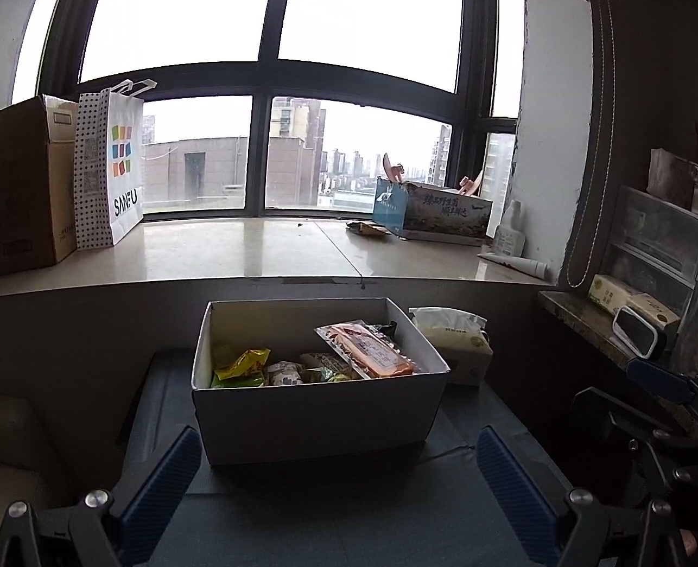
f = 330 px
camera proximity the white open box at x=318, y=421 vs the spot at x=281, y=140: the white open box at x=318, y=421
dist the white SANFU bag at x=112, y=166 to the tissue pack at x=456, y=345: 87.8 cm
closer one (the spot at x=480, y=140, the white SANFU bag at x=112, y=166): the white SANFU bag at x=112, y=166
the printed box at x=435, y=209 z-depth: 93.5 cm
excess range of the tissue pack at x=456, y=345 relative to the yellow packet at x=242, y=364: 12.4 cm
